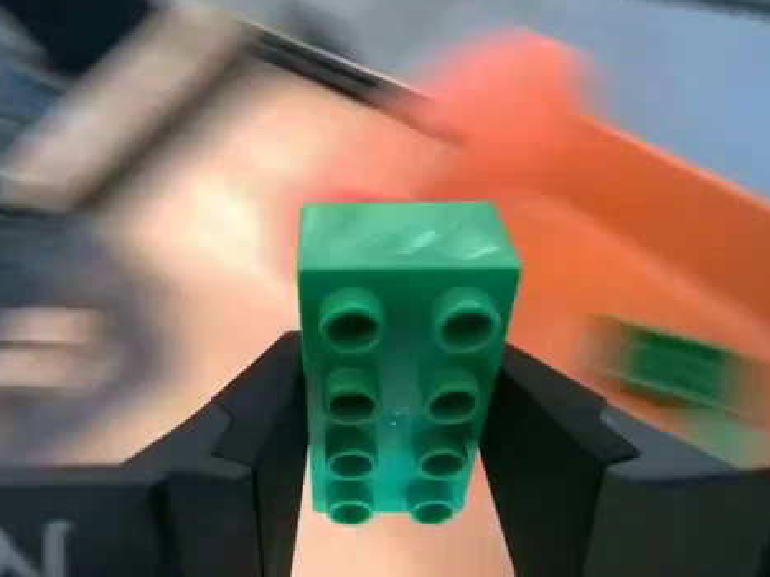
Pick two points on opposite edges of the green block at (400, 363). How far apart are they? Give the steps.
True span ≈ 3.0 cm
Edges: (304, 363), (500, 363)
Span in pixels = 500 − 304 = 196 px
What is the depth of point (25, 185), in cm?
61.4
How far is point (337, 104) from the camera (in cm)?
49.5
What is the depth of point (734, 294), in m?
0.271
